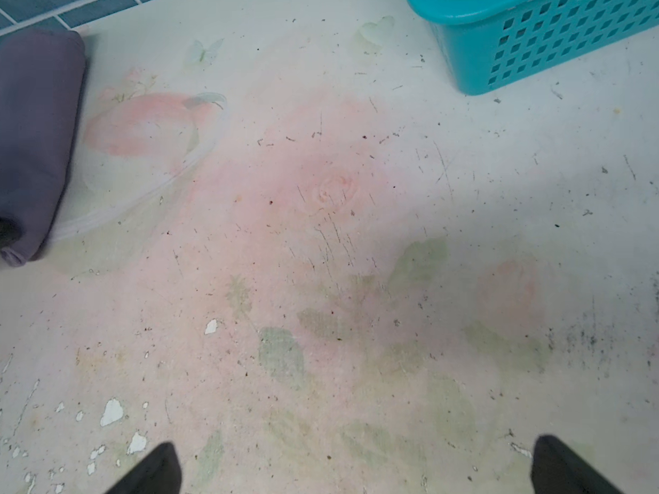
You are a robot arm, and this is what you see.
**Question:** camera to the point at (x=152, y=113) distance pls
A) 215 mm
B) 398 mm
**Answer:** B) 398 mm

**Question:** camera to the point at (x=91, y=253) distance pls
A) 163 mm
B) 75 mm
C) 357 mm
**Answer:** C) 357 mm

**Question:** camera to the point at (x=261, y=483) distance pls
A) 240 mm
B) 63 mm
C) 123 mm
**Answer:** A) 240 mm

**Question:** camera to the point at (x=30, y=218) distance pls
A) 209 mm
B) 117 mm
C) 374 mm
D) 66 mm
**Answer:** C) 374 mm

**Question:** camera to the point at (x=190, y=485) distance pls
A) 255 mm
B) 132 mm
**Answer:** A) 255 mm

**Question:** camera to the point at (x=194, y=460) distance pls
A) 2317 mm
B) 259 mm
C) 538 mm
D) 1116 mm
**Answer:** B) 259 mm

